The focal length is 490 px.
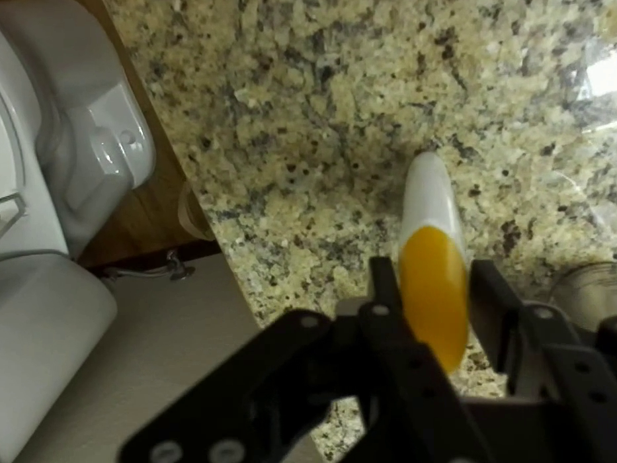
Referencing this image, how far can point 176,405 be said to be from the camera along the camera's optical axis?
9.3 centimetres

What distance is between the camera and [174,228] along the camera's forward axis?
55.22 inches

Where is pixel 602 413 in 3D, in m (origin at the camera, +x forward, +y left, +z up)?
(0.079, -0.051, -0.031)

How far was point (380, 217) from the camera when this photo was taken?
246mm

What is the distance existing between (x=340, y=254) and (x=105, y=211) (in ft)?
3.506

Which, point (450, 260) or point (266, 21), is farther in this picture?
point (266, 21)

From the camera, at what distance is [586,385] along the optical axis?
0.287ft

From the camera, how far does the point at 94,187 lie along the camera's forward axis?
4.002ft

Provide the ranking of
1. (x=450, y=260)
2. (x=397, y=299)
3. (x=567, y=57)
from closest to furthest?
1. (x=397, y=299)
2. (x=450, y=260)
3. (x=567, y=57)

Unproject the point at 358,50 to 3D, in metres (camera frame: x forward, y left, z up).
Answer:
(0.215, -0.022, 0.080)

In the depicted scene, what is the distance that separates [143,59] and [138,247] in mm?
1285

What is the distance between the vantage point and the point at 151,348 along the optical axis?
0.949 metres

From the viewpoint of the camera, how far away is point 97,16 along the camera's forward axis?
122.4cm

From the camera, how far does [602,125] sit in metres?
0.200

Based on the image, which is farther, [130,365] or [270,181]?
[130,365]

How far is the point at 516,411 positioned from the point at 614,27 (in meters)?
0.171

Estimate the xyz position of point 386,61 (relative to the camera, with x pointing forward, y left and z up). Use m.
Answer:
(0.213, -0.035, 0.076)

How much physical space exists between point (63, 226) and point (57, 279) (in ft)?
0.431

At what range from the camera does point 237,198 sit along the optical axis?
0.265m

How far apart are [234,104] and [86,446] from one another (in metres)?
0.685

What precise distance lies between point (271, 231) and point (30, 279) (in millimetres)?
751

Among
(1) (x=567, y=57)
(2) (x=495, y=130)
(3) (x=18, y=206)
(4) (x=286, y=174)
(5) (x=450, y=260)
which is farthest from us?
(3) (x=18, y=206)

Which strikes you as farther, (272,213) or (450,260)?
(272,213)
